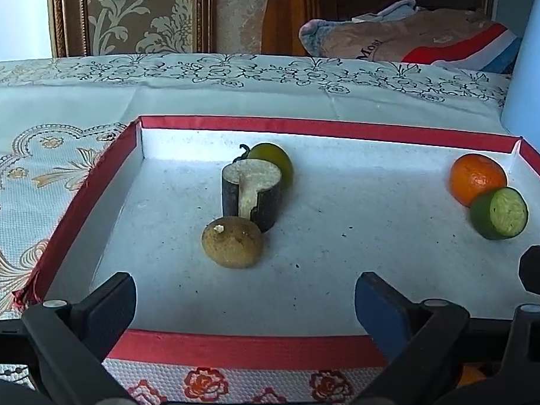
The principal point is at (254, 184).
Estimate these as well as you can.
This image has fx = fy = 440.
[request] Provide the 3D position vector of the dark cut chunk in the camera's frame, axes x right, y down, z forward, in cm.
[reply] [0.4, 1.1, 24.3]
